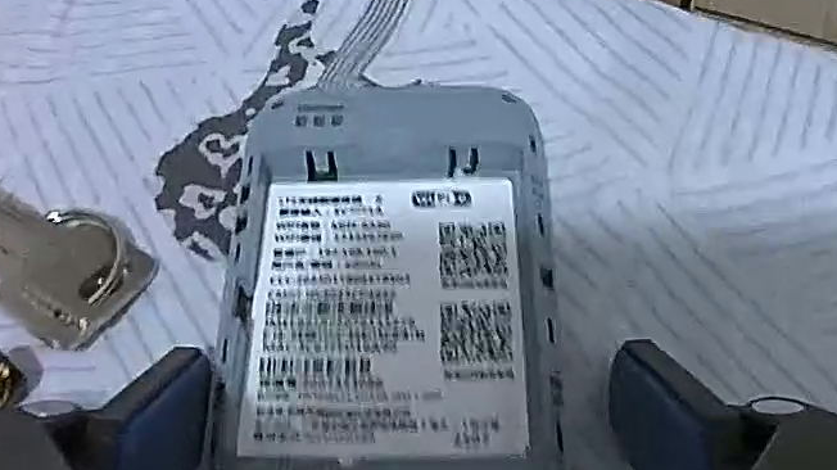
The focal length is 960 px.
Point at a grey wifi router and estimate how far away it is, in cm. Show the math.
Location: (389, 316)
Endpoints: (220, 319), (553, 319)
Apparent size = 553 - 220 = 333 px
Physical size ≈ 4.8 cm
Distance from the camera = focal length · physical size / apparent size = 960 · 4.8 / 333 = 13.8 cm
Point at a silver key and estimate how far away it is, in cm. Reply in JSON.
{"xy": [30, 245], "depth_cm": 18.5}
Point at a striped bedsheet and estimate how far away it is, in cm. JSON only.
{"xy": [742, 162], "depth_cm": 19.4}
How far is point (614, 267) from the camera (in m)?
0.18
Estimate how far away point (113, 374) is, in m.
0.17
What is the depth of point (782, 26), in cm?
106.9
